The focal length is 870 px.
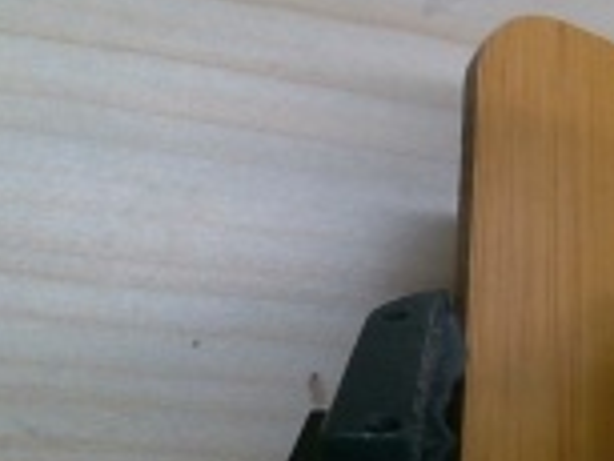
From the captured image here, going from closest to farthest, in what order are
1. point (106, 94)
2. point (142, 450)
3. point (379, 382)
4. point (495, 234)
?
1. point (379, 382)
2. point (495, 234)
3. point (142, 450)
4. point (106, 94)

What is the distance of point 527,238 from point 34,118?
0.08m

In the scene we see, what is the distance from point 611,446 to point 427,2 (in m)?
0.10

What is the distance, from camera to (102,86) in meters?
0.15

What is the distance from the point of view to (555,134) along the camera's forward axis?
0.12 meters

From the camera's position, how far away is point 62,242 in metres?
0.14

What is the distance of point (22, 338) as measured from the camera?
0.13m

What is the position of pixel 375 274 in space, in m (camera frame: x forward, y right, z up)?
(0.140, 0.011, -0.007)

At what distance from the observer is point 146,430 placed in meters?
0.13

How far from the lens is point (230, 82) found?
153mm

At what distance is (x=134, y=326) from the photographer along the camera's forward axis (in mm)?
134

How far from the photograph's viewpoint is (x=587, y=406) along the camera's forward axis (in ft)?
0.32

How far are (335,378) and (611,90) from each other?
61 millimetres

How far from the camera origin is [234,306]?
0.14 metres

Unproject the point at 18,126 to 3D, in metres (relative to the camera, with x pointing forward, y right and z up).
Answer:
(0.146, -0.042, 0.015)

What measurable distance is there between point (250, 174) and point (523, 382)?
0.07m

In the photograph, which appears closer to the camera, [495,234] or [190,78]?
[495,234]

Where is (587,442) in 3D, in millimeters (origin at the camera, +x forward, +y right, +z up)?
(95, 32, -24)

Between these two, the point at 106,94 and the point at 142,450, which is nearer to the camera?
the point at 142,450

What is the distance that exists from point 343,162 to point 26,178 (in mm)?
47

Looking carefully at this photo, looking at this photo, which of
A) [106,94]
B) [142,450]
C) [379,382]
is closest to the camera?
[379,382]

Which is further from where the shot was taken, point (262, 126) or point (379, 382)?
point (262, 126)
